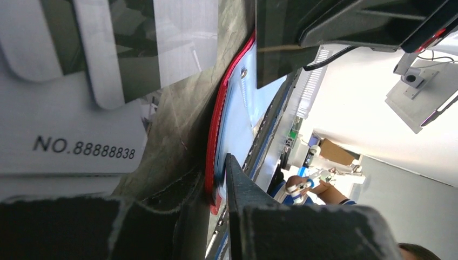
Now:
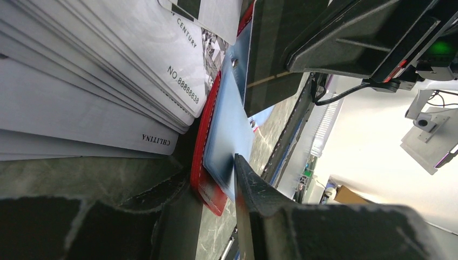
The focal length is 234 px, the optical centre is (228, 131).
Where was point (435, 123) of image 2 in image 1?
[422, 78]
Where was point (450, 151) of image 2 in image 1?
[437, 110]
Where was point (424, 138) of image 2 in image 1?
[411, 95]
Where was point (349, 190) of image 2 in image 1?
[331, 142]
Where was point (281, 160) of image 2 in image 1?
[267, 136]
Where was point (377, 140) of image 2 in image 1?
[362, 94]
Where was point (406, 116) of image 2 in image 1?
[395, 72]
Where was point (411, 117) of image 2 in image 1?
[399, 73]
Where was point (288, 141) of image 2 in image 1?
[274, 114]
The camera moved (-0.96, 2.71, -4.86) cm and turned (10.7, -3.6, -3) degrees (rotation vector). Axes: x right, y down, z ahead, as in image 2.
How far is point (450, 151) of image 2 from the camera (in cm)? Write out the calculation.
In image 1: (437, 110)
Lens distortion: small
Corrected for the turn = (437, 110) rotated by (-10.7, 3.6, 3) degrees = (466, 166)
Shift in x = 466 - 450 = 16 px
Pixels from centre = 466 - 228 = 238 px
Depth = (focal length * move right - pixels from centre * move ahead) / shift = (234 * (-0.96) - 238 * (-4.86)) / 16 = (-224.64 - (-1156.68)) / 16 = 932.04 / 16 = 58.3 cm
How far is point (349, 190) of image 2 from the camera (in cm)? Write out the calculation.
In image 1: (331, 142)
Lens distortion: small
Corrected for the turn = (331, 142) rotated by (-10.7, 3.6, 3) degrees = (351, 194)
Shift in y = 194 - 190 = 4 px, too small to triangulate
Estimated depth: about 227.5 cm
